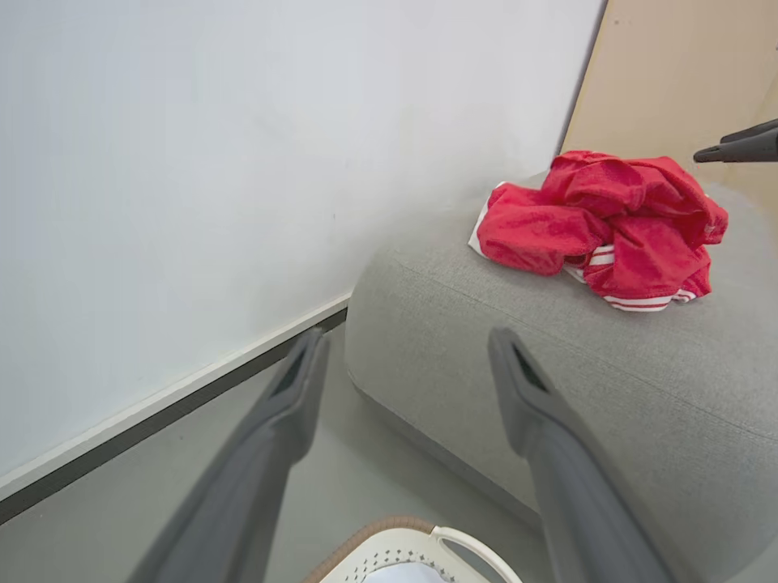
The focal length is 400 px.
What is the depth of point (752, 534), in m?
0.36
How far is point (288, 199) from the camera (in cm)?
65.1
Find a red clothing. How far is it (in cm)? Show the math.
Pixel: (621, 217)
Edges: (584, 282), (631, 159)
Size in the image = sqrt((631 - 584)^2 + (282 - 159)^2) = 132 px
True size: about 13.7 cm
Distance = focal length * true size / size in the image = 400 * 13.7 / 132 = 41.5 cm
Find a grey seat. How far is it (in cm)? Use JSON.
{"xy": [686, 383], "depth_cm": 38.2}
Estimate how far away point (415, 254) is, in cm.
53.4
